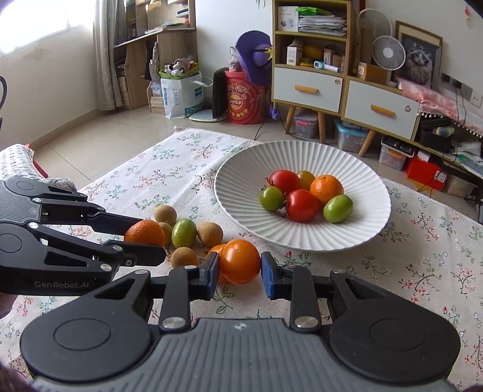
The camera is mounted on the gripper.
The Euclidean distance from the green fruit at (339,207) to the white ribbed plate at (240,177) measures 12.5 centimeters.
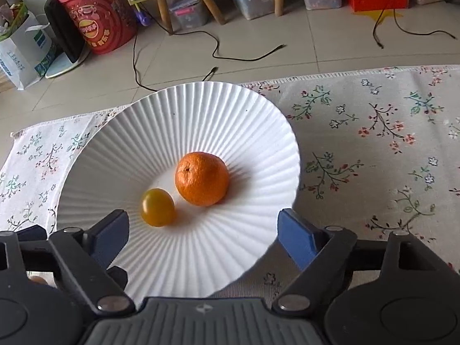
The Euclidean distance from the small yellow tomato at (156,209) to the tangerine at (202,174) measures 4.8 centimeters.
